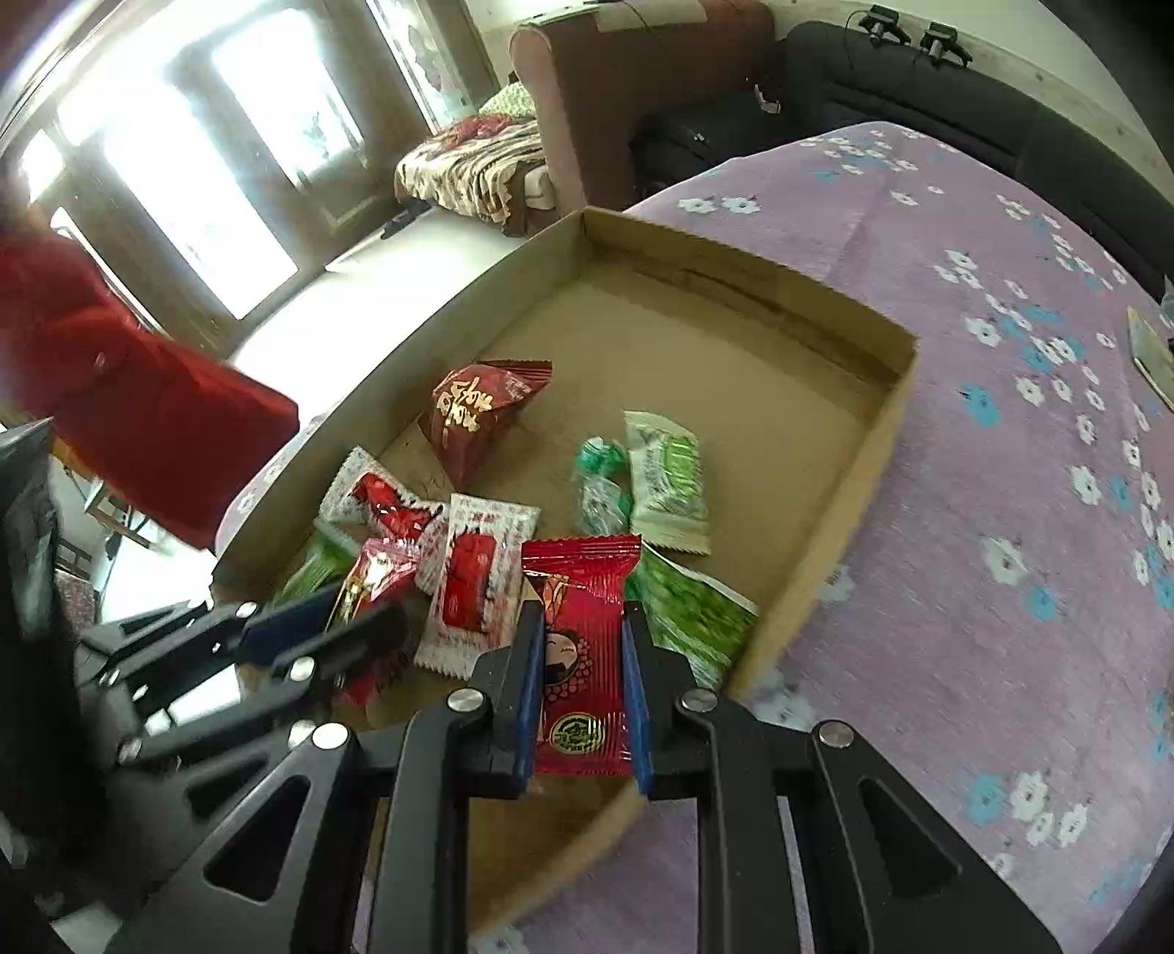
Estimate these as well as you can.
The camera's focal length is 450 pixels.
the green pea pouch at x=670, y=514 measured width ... 2.7 cm
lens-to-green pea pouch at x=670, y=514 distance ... 16.3 cm
